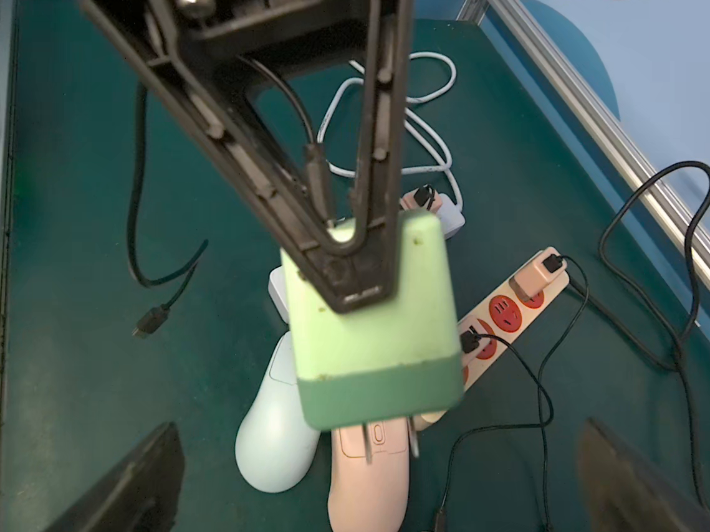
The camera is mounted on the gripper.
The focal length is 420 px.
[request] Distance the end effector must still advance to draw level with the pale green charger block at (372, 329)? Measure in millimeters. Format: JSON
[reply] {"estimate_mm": 24}
